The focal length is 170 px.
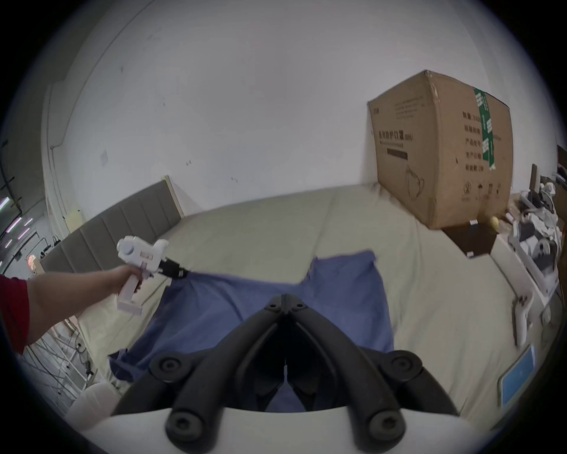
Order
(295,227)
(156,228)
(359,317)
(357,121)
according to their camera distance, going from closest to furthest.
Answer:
(359,317) → (295,227) → (357,121) → (156,228)

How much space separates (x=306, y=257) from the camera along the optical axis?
46.6 centimetres

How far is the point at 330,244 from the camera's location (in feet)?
1.604

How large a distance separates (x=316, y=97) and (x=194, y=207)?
3.872 ft

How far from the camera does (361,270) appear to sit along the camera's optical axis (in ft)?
1.142

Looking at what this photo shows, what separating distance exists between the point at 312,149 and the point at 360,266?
2.604ft

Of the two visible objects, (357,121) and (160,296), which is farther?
(357,121)

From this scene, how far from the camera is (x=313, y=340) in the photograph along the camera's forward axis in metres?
0.064

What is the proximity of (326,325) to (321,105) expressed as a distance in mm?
1056

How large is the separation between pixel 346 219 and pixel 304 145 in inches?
22.44

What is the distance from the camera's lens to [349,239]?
48.8 cm

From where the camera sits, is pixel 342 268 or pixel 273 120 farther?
pixel 273 120

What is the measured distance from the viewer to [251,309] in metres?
0.331

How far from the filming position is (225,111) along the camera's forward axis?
86.7 centimetres

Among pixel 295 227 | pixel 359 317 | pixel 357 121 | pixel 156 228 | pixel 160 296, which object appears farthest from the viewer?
pixel 156 228

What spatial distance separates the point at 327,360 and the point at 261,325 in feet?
0.121

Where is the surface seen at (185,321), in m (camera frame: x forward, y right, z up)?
(0.325, -0.241, -0.231)

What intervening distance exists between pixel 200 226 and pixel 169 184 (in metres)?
0.612

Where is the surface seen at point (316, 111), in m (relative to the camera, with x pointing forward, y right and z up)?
(0.810, 0.190, 0.672)

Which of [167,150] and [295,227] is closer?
[295,227]

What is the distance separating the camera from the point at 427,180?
15.74 inches

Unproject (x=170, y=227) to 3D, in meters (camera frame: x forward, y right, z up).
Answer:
(1.120, -0.878, 0.000)

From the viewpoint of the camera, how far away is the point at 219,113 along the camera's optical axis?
0.876 metres
